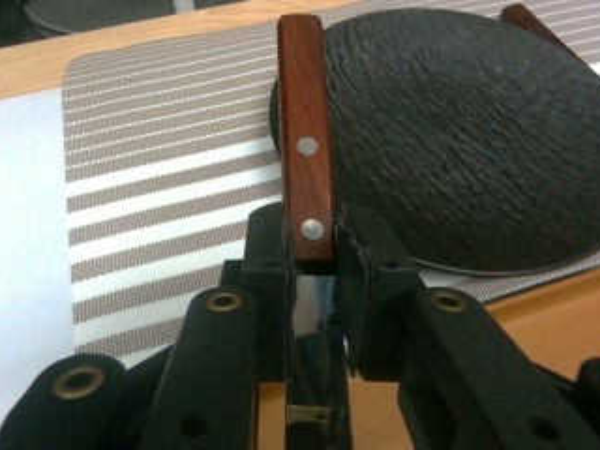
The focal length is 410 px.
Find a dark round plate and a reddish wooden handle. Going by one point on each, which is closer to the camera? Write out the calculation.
Dark round plate: pixel (488, 149), depth ≈ 24.0 cm
Reddish wooden handle: pixel (308, 180), depth ≈ 9.9 cm
Depths: 9.9 < 24.0
Closer to the camera: reddish wooden handle
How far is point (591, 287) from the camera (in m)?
0.196
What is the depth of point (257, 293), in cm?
7.6
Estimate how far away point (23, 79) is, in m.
0.326
